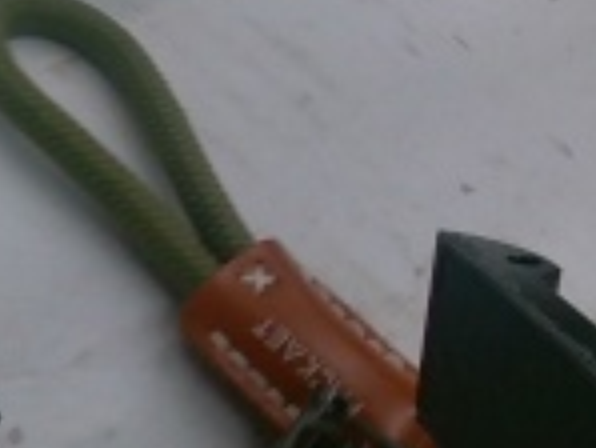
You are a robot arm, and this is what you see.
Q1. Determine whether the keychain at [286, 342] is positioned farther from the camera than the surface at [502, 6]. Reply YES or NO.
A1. NO.

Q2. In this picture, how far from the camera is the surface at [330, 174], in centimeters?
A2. Somewhere near 16.6cm.

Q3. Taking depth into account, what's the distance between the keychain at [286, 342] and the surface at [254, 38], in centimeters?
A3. 8.0cm

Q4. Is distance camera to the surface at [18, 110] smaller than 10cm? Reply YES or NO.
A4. NO.

